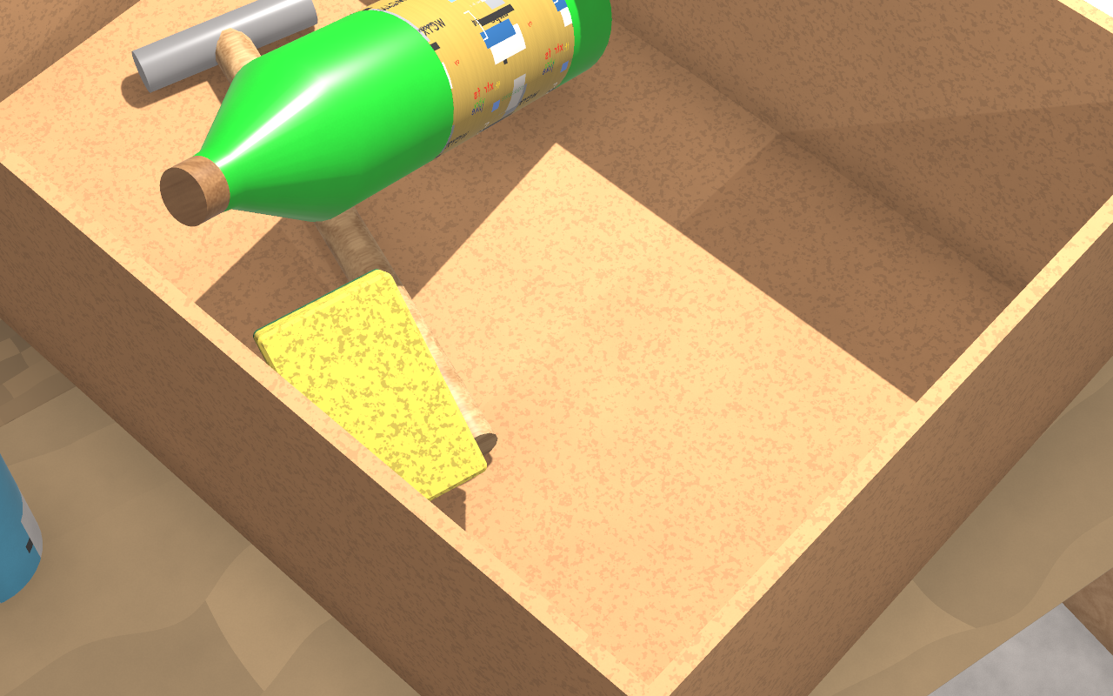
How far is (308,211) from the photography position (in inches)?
37.04

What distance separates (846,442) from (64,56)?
0.529m

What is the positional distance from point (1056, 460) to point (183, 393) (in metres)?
0.457

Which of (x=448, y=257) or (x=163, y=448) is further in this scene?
(x=448, y=257)

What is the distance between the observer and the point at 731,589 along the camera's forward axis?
0.960 m

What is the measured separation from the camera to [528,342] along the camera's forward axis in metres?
1.040

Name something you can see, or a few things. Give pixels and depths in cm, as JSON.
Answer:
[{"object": "sponge", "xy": [376, 381], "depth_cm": 93.0}]

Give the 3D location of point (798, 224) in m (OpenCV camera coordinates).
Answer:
(0.138, -0.071, 1.081)

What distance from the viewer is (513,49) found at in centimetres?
102.1

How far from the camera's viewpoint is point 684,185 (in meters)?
1.096

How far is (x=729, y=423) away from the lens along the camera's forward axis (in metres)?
1.012

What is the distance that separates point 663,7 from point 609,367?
23.1cm

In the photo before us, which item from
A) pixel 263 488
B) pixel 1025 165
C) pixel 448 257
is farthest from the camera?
pixel 448 257

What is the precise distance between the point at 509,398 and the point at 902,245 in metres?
0.243

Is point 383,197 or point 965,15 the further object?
point 383,197

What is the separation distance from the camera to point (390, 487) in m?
0.748

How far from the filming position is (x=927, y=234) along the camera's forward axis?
1.076m

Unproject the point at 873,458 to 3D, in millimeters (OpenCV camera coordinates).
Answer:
(126, 44, 753)
